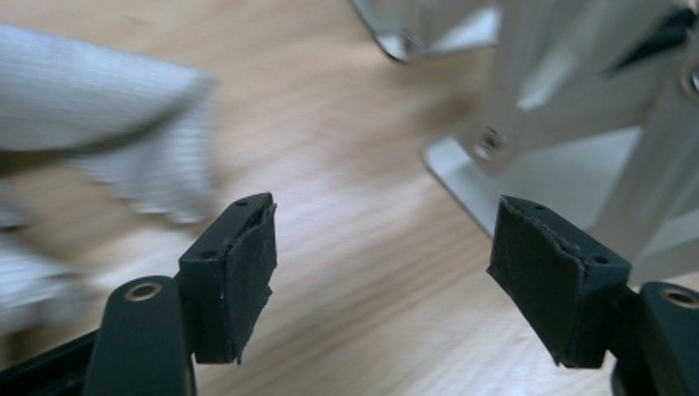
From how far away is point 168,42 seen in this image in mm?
169

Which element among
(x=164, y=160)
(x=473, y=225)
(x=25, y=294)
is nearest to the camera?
(x=25, y=294)

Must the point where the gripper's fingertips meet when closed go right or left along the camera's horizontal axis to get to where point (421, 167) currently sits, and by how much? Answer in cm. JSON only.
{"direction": "right", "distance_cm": 2.2}

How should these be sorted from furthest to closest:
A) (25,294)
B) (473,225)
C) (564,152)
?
(564,152)
(473,225)
(25,294)

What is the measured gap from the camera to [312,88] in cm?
17.2

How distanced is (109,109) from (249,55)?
0.279ft

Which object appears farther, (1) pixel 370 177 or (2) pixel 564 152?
(2) pixel 564 152

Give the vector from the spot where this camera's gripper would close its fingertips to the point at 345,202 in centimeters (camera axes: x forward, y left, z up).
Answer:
(3.6, 1.2, 0.5)

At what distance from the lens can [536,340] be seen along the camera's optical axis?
137 mm

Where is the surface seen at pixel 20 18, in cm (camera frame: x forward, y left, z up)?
(16.0, 14.7, 8.0)

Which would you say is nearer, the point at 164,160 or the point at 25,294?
the point at 25,294

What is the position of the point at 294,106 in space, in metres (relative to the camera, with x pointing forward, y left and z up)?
(0.166, 0.025, 0.042)

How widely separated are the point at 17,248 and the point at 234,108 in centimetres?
9.1

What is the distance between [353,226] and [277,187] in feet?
0.12

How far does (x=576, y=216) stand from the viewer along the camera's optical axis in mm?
165

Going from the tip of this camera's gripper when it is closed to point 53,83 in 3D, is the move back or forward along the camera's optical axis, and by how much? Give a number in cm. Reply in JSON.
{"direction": "back", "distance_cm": 1.8}

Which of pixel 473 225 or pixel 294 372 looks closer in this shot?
pixel 294 372

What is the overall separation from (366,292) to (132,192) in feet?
0.31

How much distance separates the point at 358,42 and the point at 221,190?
11.0 cm

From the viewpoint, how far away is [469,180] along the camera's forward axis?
0.536ft

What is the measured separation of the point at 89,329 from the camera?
11.3cm

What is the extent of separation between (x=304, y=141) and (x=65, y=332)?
0.11 metres

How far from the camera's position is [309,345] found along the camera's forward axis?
0.12m

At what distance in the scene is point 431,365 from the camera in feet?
0.41

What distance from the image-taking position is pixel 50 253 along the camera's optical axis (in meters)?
0.12

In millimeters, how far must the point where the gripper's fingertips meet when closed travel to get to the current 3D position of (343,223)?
35

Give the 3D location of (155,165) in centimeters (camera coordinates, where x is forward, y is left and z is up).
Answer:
(12.6, 6.8, 1.1)
